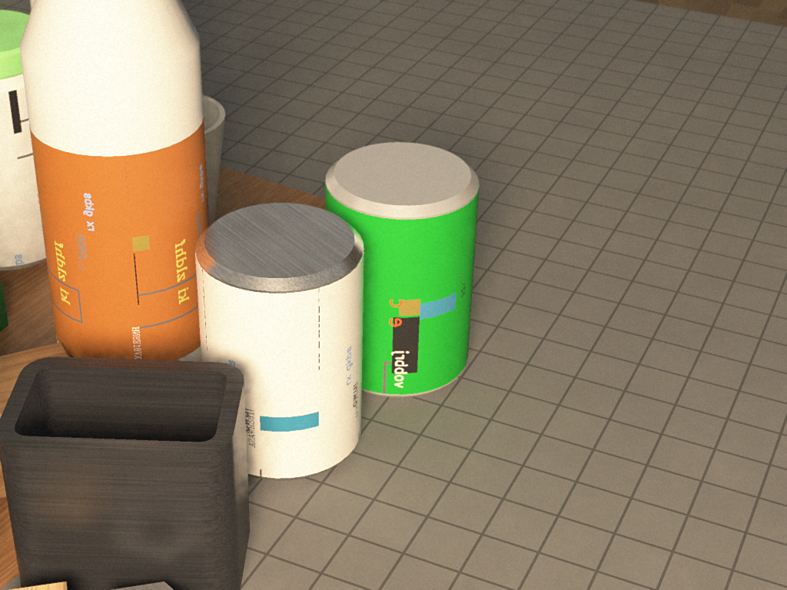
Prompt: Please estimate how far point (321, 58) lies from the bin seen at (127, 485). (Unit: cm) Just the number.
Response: 58.6

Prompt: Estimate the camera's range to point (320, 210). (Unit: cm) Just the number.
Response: 62.9

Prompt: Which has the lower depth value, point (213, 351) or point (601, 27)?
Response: point (213, 351)

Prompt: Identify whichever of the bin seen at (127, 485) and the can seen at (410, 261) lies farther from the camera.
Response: can

